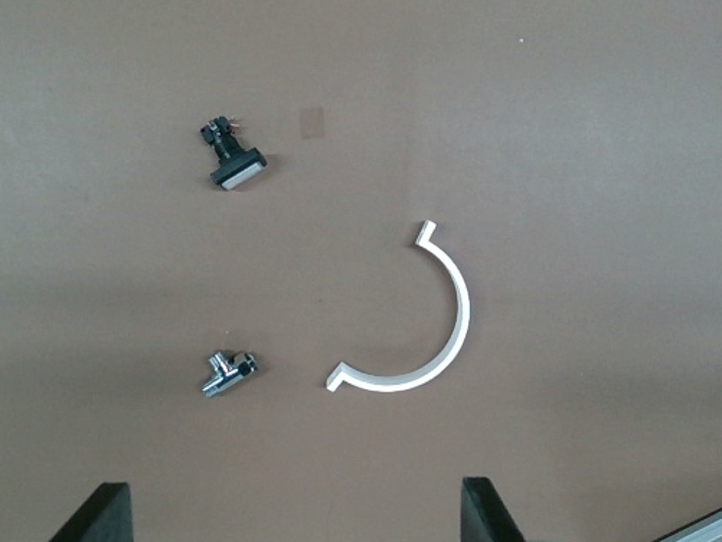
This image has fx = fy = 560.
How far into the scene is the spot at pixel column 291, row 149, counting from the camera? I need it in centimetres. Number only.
54.5

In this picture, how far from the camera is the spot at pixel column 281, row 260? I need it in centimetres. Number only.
55.7

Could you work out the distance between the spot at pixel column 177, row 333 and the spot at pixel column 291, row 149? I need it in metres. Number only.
0.219

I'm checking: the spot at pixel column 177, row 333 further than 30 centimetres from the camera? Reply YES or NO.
YES

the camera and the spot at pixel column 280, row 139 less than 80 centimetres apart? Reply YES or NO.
YES

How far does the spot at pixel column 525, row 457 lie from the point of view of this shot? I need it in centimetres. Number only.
59.3

